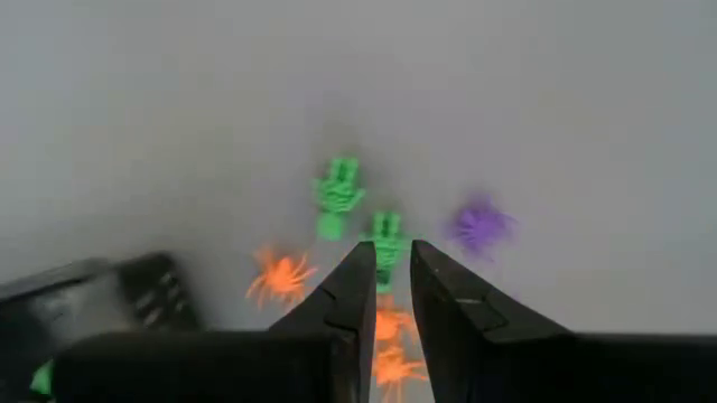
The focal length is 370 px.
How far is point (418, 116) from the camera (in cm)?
14.9
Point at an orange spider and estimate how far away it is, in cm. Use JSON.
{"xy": [282, 275], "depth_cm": 16.3}
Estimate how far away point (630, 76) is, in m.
0.142
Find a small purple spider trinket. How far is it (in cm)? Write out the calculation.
Pixel: (482, 224)
Opposite edges: (459, 209), (498, 240)
Size in pixels = √((498 - 459)² + (240 - 209)²) = 50 px
True size ≈ 2.1 cm
Depth = focal length × true size / size in pixels = 370 × 2.1 / 50 = 15.5 cm
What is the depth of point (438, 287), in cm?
7.8
